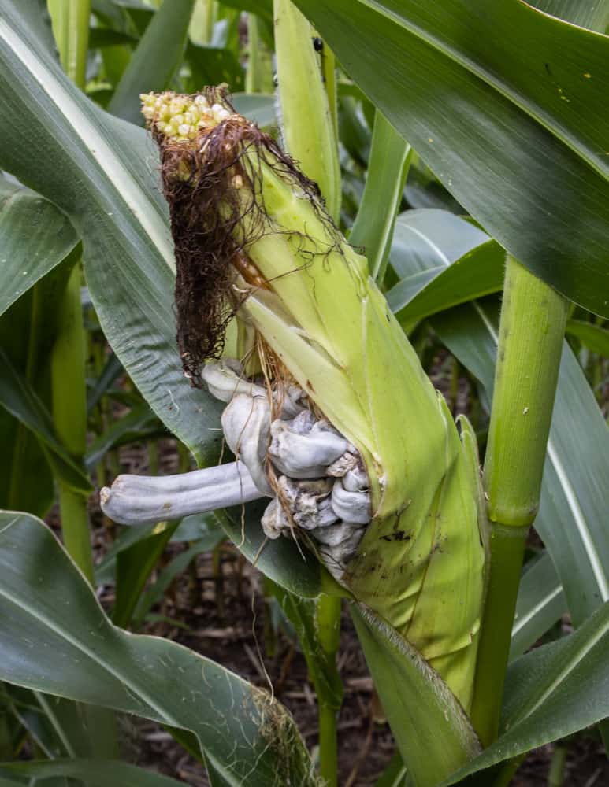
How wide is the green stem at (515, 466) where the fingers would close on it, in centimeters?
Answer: About 2.1 cm across.
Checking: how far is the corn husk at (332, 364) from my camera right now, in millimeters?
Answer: It's roughly 404 mm from the lens.
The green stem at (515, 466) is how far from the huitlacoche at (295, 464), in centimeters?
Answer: Just about 9.5 cm.
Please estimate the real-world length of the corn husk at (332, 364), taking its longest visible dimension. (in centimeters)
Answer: Probably 24.2 cm.
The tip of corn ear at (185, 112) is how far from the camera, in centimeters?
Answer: I'd estimate 38.3 cm.
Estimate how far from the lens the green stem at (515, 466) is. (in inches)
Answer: Maybe 17.3 in.
